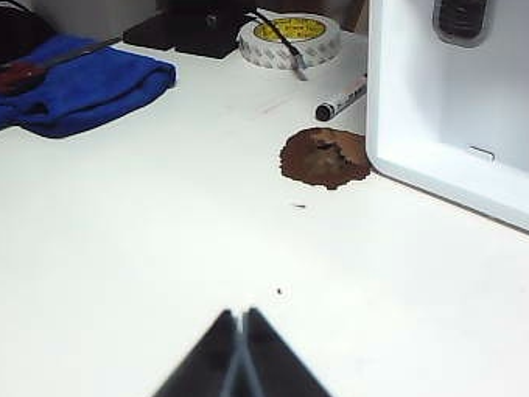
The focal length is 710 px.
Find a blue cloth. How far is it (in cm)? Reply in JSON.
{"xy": [98, 87], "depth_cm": 70.2}
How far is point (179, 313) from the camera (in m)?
0.45
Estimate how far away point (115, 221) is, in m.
0.55
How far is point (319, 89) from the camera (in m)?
0.73
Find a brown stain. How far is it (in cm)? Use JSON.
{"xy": [327, 158], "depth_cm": 60.9}
